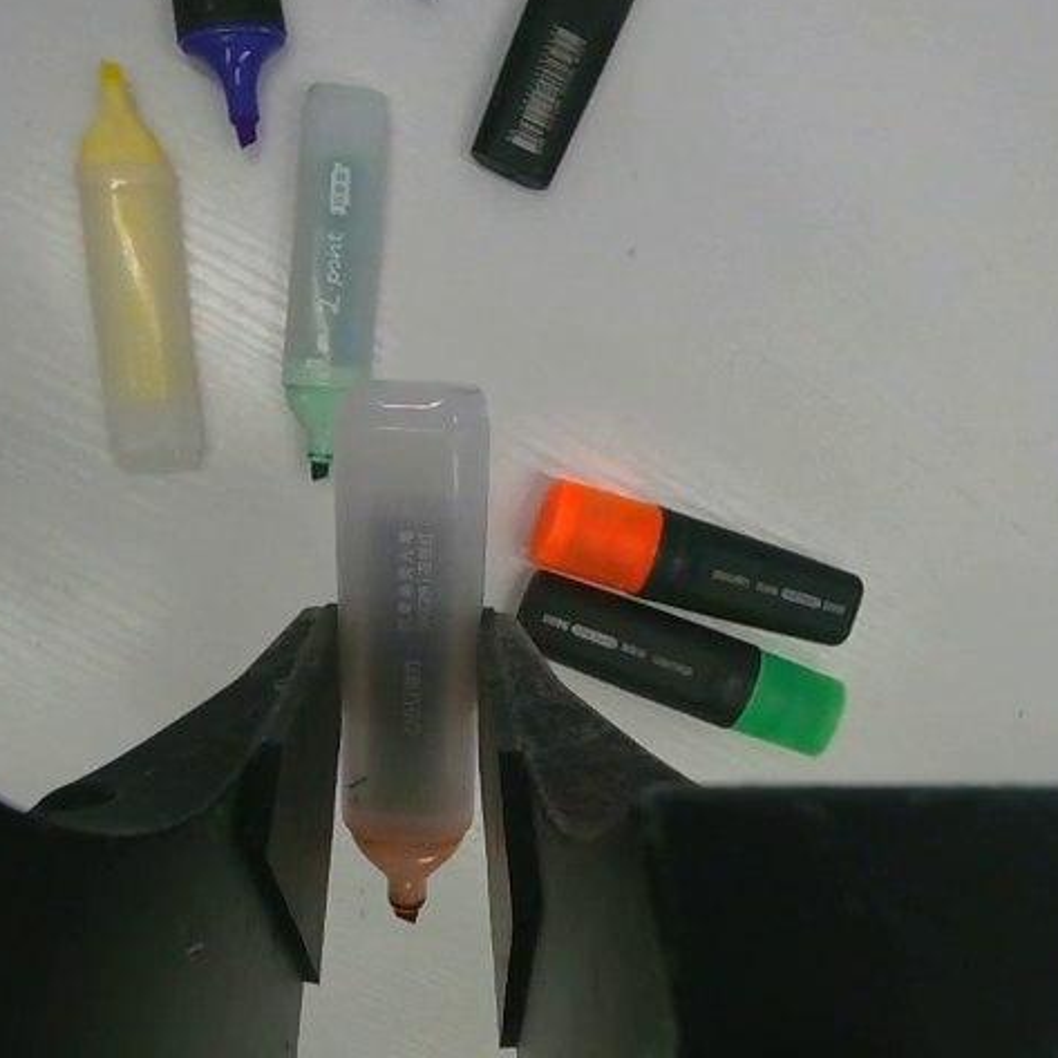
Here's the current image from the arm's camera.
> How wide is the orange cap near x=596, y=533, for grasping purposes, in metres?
I'd put it at 0.036 metres.
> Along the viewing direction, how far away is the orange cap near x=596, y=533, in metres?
Somewhere near 0.247 metres.
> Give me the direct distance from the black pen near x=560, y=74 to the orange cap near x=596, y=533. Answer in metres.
0.124 metres or so.
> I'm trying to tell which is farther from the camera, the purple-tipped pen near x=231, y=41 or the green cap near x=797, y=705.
It would be the green cap.
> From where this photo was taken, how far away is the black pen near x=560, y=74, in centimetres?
It's roughly 23.2 centimetres from the lens.
